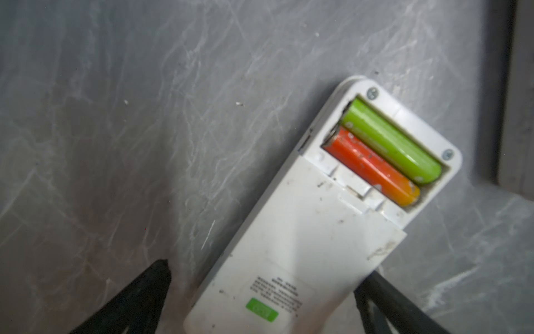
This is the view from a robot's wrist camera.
- the green battery at (x=362, y=121) maximum length: 0.043m
- true distance the orange battery at (x=342, y=145) to the green battery at (x=362, y=121): 0.011m
- depth at the orange battery at (x=342, y=145): 0.072m
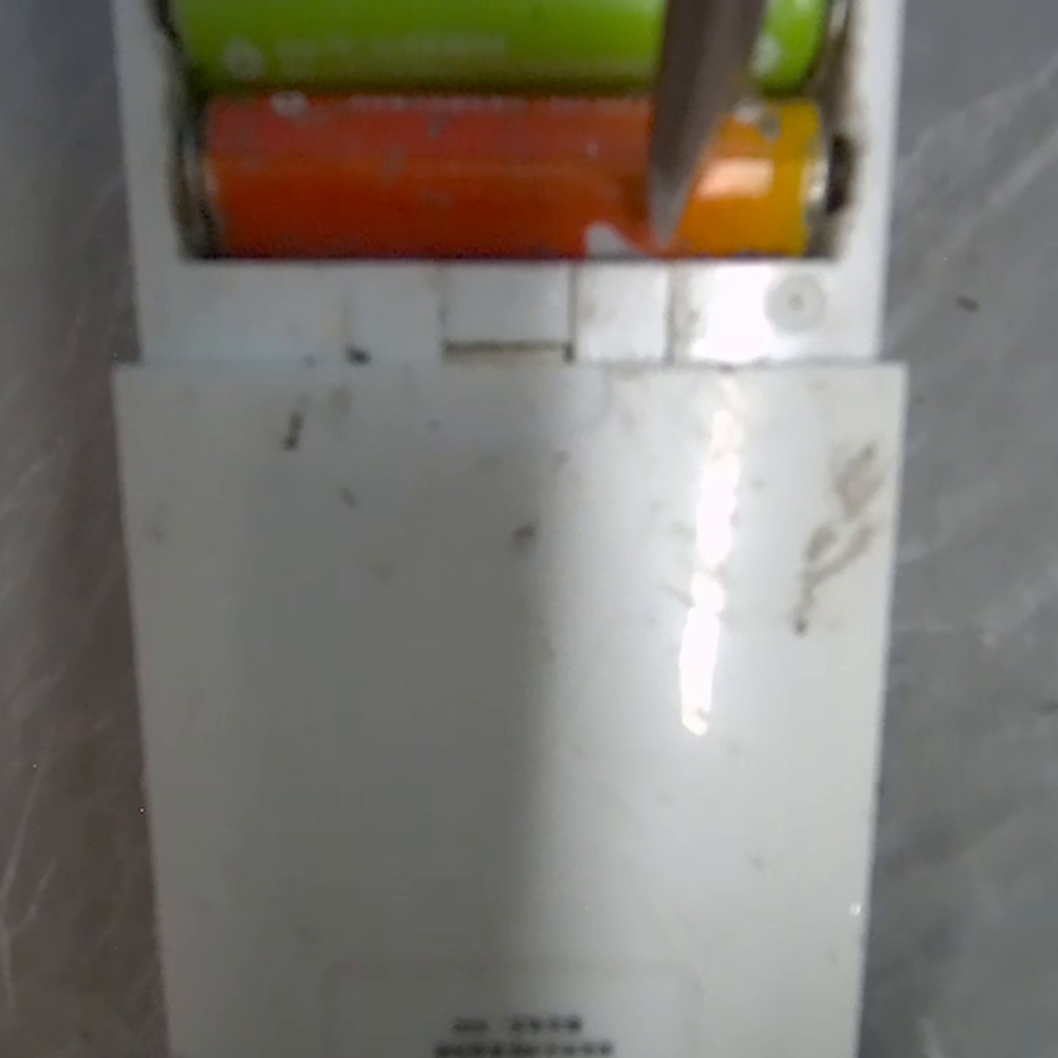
- depth at the orange battery: 0.067m
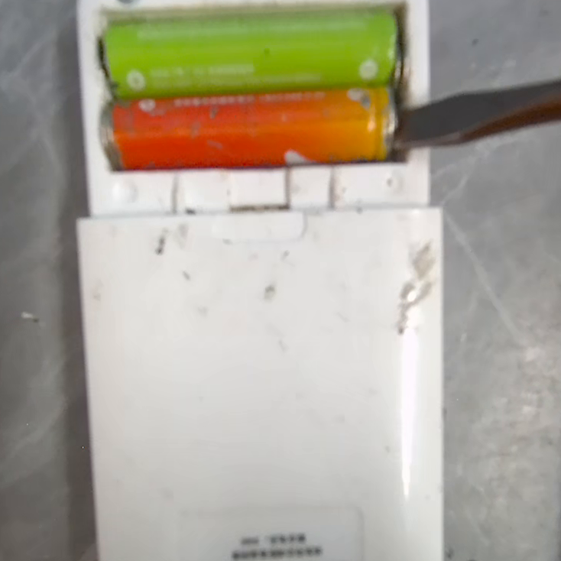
- depth at the orange battery at (x=313, y=127): 0.075m
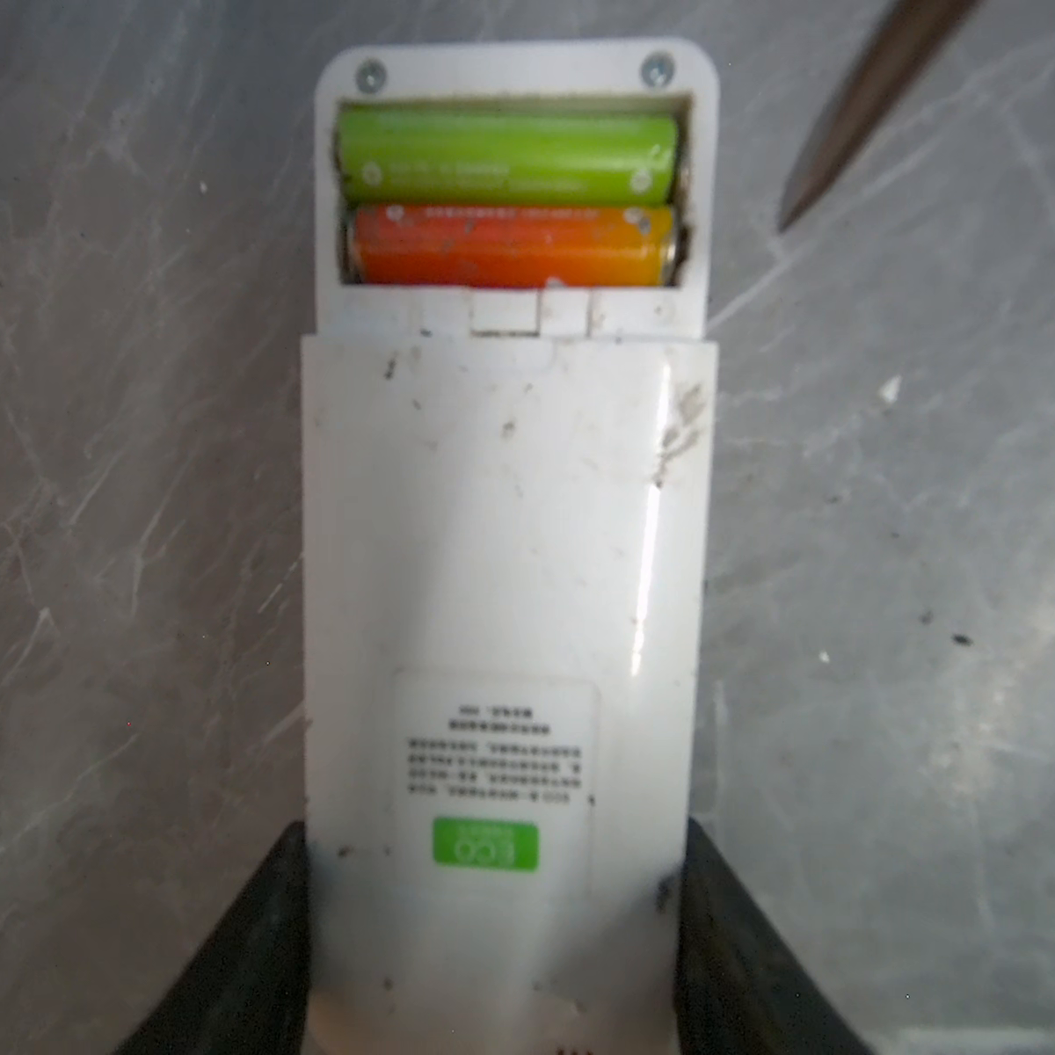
- depth at the green battery at (x=410, y=151): 0.078m
